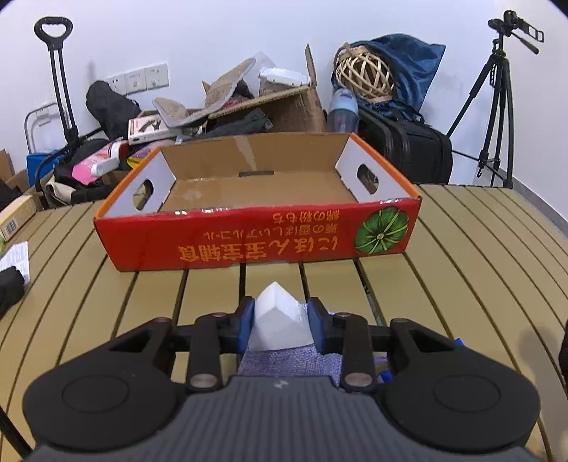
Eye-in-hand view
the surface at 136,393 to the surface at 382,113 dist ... 83.2 cm
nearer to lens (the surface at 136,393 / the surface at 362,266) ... the surface at 136,393
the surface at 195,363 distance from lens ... 6.6 cm
